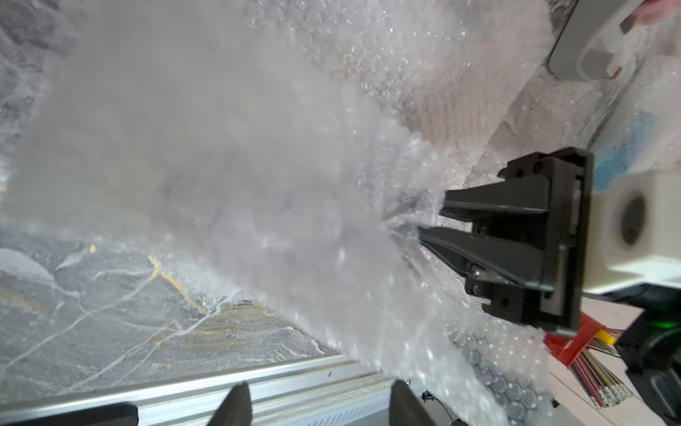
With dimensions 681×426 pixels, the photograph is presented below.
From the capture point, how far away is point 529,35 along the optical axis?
0.273 metres

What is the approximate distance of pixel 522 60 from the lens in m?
0.283

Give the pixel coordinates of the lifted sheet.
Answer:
[218, 128]

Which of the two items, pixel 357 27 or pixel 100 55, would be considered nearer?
pixel 100 55

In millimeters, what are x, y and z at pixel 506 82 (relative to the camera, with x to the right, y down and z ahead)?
(143, -106, 285)

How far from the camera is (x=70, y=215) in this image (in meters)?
0.140

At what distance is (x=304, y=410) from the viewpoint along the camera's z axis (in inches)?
13.63

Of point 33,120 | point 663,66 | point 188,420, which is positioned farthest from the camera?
point 663,66

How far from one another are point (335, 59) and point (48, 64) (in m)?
0.134

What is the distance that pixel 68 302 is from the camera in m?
0.155

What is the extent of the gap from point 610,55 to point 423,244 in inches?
9.70

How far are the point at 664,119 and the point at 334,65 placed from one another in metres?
0.458

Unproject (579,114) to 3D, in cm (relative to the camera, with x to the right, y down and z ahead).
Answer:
(28.1, -10.9, 39.1)

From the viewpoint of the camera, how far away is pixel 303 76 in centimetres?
17.7

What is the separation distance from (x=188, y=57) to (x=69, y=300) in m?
0.135

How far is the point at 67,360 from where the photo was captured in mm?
168

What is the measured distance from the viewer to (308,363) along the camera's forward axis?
31.1cm
